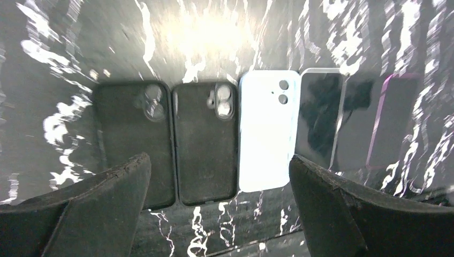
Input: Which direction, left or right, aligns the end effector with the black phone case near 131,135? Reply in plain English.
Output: Compared with the jaws, the black phone case near 131,135 is off to the left.
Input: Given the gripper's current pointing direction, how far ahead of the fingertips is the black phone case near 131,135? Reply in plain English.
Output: Along where the gripper points, the separation between its tips and the black phone case near 131,135 is 72 millimetres.
